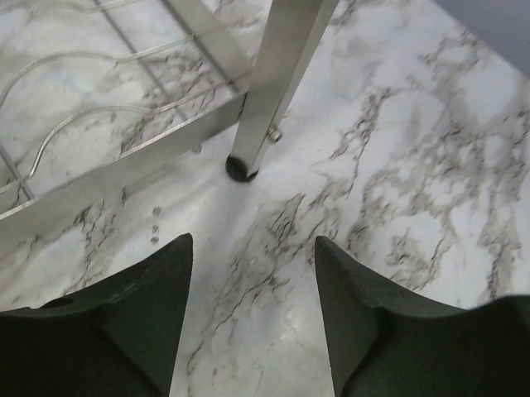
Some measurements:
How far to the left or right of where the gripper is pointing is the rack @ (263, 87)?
Right 0.5 cm.
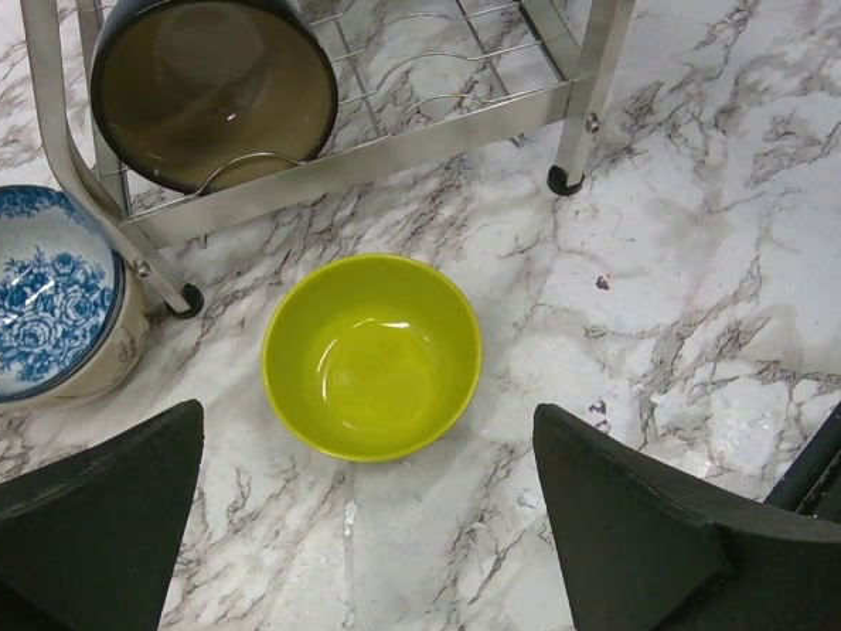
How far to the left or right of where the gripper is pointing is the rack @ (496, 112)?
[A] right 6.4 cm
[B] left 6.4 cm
[A]
